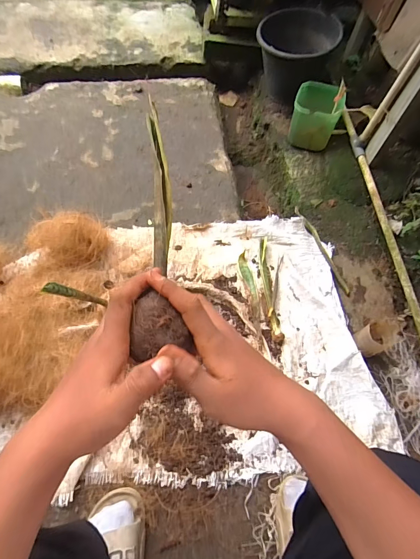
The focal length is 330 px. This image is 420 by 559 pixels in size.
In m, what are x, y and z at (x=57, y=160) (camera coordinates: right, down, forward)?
(-0.499, -0.390, 1.084)

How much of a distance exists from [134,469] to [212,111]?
1.18 metres

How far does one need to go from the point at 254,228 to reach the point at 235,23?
86.6 centimetres

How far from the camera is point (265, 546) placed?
0.65m

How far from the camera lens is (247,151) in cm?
133.7

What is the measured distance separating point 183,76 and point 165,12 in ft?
1.22

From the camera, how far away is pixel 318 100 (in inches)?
43.31

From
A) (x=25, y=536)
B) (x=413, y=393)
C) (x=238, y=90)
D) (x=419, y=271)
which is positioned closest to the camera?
(x=25, y=536)

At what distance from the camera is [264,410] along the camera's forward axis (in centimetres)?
26.2

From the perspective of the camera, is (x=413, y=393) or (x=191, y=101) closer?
(x=413, y=393)

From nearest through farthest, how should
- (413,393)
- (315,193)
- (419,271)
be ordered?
(413,393)
(419,271)
(315,193)

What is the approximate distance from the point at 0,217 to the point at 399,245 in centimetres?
119.5

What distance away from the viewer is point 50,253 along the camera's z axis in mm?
859

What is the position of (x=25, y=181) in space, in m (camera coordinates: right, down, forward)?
(-0.574, -0.305, 1.028)

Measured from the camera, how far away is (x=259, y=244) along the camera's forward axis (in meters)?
0.96

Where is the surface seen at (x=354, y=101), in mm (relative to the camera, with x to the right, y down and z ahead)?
(607, -750, 1394)

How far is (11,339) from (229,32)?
1.33 metres

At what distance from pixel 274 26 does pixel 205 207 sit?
2.471 feet

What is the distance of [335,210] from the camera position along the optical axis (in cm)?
107.2

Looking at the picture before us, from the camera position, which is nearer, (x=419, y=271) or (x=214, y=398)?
(x=214, y=398)

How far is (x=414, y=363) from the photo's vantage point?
856 mm

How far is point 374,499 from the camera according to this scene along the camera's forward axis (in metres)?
0.25
